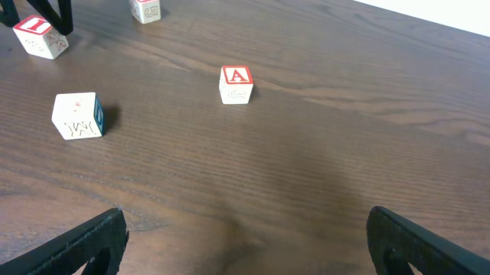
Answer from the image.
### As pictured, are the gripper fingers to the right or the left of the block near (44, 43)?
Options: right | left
right

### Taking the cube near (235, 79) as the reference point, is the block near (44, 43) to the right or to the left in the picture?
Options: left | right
left

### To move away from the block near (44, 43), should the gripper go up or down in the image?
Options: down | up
down

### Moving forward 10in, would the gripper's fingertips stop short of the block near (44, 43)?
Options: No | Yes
No

